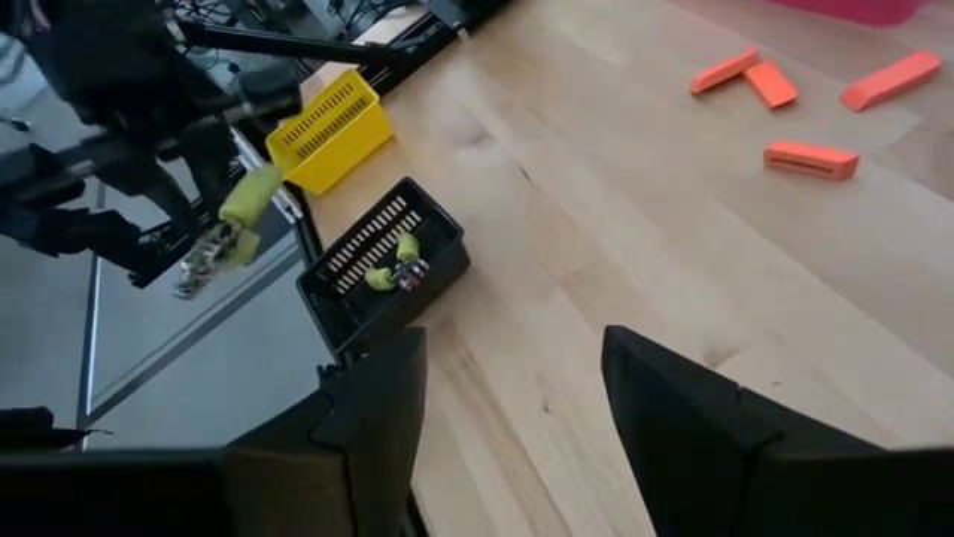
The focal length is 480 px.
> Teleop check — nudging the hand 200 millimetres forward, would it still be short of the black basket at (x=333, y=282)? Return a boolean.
True
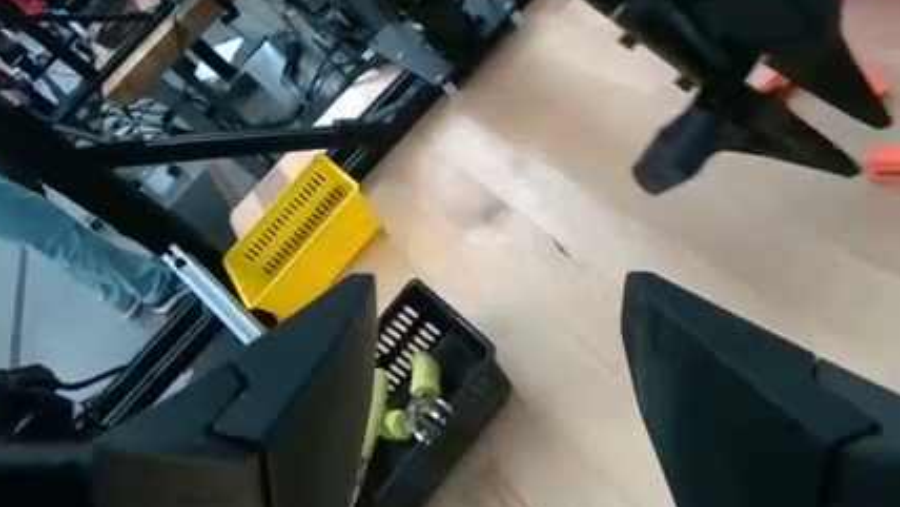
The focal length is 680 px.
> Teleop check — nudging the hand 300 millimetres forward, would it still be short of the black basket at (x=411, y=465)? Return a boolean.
False
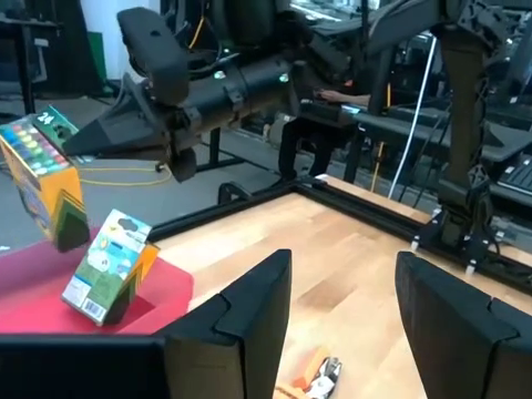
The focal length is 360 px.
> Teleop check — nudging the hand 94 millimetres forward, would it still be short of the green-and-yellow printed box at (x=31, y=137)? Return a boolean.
True
